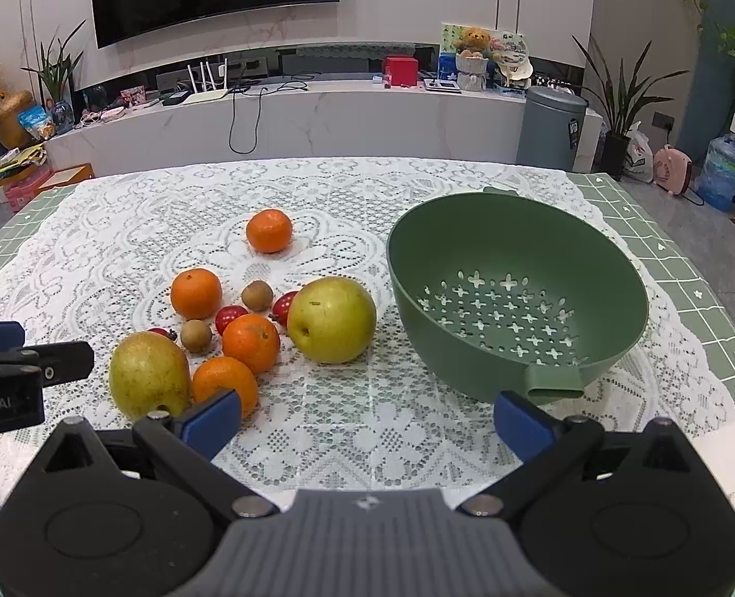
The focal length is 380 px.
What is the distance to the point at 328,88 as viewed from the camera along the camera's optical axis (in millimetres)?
1467

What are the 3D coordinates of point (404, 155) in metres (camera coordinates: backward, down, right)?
(-1.609, -0.617, 0.158)

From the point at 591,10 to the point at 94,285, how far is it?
2.151 meters

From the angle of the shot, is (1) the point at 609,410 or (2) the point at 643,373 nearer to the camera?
(1) the point at 609,410

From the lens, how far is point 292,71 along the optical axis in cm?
162.8

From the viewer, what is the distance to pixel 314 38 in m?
1.485

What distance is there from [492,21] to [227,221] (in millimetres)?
1672

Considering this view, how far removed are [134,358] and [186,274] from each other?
0.116m

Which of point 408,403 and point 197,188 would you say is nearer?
point 408,403

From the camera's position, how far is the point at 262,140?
1555 mm

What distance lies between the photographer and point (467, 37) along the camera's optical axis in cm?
141.4

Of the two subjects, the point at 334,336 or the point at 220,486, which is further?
the point at 334,336

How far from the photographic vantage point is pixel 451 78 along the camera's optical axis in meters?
1.561

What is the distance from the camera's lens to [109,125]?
1449 mm

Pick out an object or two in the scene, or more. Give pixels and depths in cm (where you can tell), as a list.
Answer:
- lace-covered table (375, 435)
- green colander (519, 299): 34.9 cm

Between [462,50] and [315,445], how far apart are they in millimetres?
1766

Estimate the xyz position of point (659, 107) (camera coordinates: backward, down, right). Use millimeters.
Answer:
(-1567, -1089, 1658)

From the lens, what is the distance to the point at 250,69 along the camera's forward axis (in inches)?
61.00
